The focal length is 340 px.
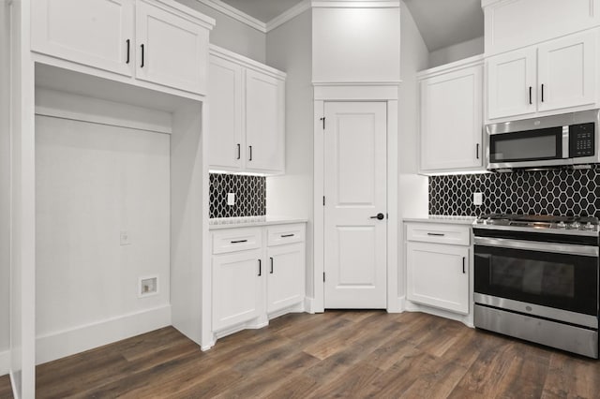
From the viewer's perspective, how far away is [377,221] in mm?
3408

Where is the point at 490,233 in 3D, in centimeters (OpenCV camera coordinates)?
(161, 29, 287)

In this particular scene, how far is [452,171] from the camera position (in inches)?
135

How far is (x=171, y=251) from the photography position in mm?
3031

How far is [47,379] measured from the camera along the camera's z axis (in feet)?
6.96

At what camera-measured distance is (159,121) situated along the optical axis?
292 cm

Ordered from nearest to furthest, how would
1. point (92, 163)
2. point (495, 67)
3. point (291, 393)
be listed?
1. point (291, 393)
2. point (92, 163)
3. point (495, 67)

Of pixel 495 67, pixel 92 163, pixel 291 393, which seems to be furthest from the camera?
pixel 495 67

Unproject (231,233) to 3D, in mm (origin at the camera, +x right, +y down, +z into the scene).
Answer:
(-563, 279, 2779)

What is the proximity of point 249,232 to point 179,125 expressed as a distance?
1.09 metres

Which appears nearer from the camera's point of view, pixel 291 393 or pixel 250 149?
pixel 291 393

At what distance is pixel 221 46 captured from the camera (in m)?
3.61

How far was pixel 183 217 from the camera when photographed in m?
2.85

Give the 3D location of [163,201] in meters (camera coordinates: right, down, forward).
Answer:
(-1.20, 0.02, 2.99)

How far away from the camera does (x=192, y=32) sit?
2.51m

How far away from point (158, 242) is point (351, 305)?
75.5 inches

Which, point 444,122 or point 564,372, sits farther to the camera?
point 444,122

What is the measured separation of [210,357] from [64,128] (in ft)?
6.40

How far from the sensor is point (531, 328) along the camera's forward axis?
2643 millimetres

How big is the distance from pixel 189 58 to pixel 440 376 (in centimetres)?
278

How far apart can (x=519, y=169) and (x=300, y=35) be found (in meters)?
2.50

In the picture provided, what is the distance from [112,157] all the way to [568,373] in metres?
3.57
